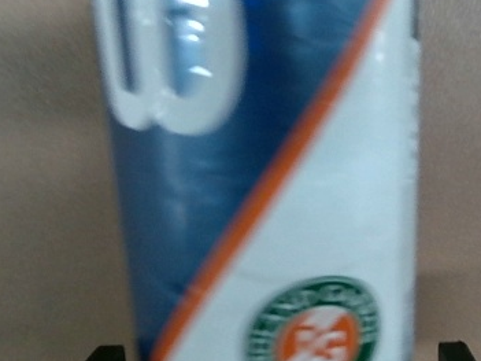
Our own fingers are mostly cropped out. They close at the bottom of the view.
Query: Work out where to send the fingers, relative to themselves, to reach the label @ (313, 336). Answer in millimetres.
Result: 9 right, 28 up and 48 back
